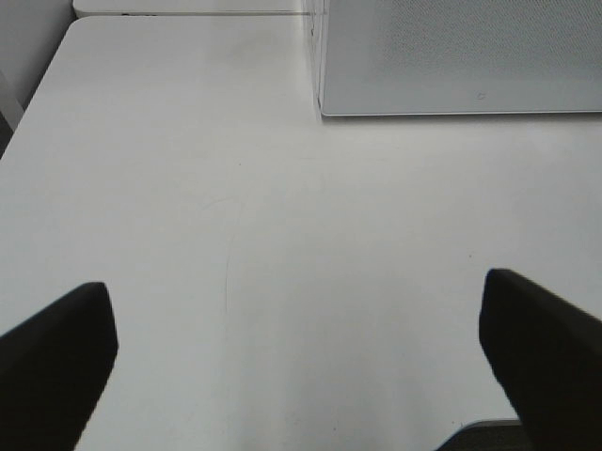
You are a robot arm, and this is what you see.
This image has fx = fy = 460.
Q1. What's the spatial distance between point <159, 377> and point <224, 426>?
1: 4 centimetres
2: 6 centimetres
A1. 2

Q2. Work out how much farther point <185, 207> lies from the camera than point <224, 426> does.
1: 13 centimetres
2: 29 centimetres
3: 63 centimetres
A2. 1

Q3. What's the spatial distance between point <483, 25> and point <25, 55>?
1: 31 centimetres
2: 97 centimetres
3: 55 centimetres
A3. 3

Q4. If you stretched a string from point <185, 207> straight to point <74, 361>, how long would it be?
1: 64 centimetres
2: 36 centimetres
A4. 2

Q5. Compute the depth of point <25, 55> in camera coordinates.
1: 7 centimetres
2: 15 centimetres
3: 60 centimetres
4: 30 centimetres
A5. 3

Q6. depth from camera for point <159, 377>
1: 35 centimetres
2: 66 centimetres
3: 126 centimetres
4: 239 centimetres
A6. 1

Q7. I need to know which of point <74, 361> and point <483, 25> is farther from the camera.
1: point <74, 361>
2: point <483, 25>
A7. 2

Q8. In this picture, how far from the camera is point <534, 255>?
1: 42 centimetres
2: 28 centimetres
3: 64 centimetres
4: 18 centimetres
A8. 1

